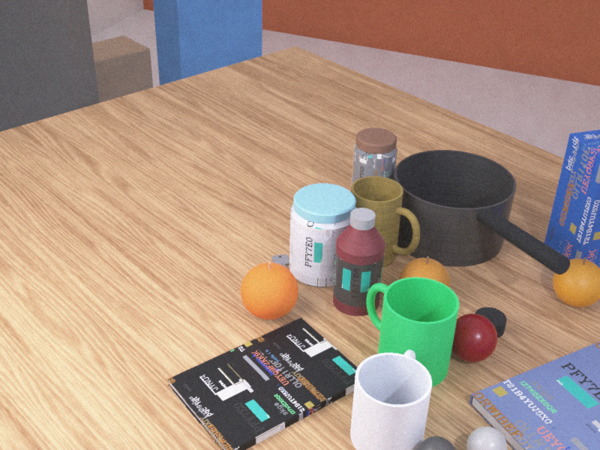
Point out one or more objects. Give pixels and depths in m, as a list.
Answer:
- pot (460, 226): 1.049 m
- key (281, 259): 1.085 m
- mug (417, 334): 0.844 m
- bottle (358, 263): 0.948 m

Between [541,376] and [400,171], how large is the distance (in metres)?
0.380

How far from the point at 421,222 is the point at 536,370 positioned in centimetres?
26.4

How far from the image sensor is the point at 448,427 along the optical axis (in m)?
0.840

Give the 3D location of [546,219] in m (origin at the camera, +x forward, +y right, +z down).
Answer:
(1.198, 0.376, -0.009)

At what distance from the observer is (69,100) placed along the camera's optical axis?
5.380ft

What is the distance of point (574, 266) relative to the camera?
99.7 cm

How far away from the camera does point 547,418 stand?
2.736ft

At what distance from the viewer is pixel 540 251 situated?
36.18 inches

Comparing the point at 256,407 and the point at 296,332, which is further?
the point at 296,332

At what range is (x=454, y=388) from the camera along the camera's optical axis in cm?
88.9

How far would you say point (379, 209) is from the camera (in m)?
1.028

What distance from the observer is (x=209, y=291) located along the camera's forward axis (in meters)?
1.028

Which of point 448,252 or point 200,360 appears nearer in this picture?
point 200,360

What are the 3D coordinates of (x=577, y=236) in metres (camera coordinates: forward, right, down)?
(1.027, 0.364, 0.015)

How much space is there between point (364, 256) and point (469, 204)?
12.92 inches

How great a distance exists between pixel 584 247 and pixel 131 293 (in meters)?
0.594

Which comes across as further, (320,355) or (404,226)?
(404,226)
